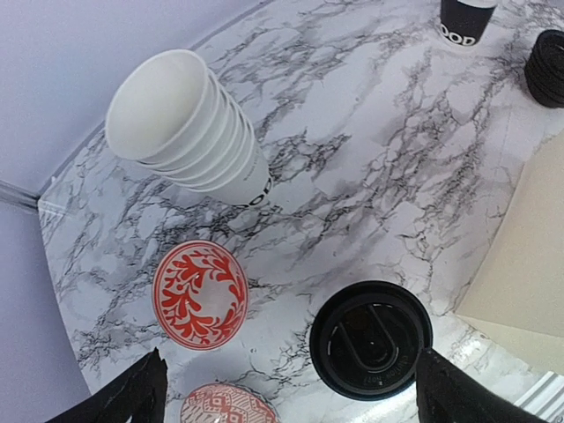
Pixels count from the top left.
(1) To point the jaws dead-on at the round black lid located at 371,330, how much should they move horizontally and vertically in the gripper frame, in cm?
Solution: 5.4 cm right, then 5.8 cm down
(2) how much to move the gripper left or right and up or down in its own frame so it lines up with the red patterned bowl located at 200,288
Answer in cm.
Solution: 10.4 cm left, then 12.7 cm down
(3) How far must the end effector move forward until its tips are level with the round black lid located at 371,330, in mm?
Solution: 73 mm
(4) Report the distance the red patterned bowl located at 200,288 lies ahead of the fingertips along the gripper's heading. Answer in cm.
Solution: 20.5 cm
